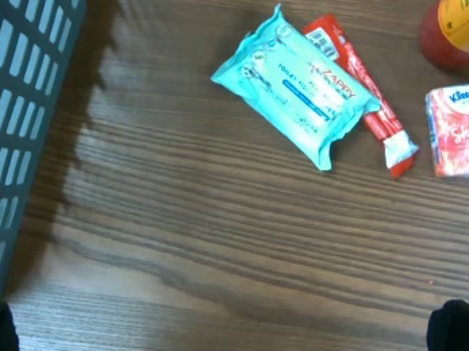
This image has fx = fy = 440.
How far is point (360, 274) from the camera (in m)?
0.379
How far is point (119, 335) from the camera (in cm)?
38.1
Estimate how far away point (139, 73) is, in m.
0.391
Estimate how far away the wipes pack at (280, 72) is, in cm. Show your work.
Actual size ≈ 11.6 cm
Edges: (242, 40), (349, 129)
Size in the image = √((349 - 242)² + (129 - 40)²) = 139 px
Depth = focal length × actual size / size in the image = 440 × 11.6 / 139 = 36.7 cm
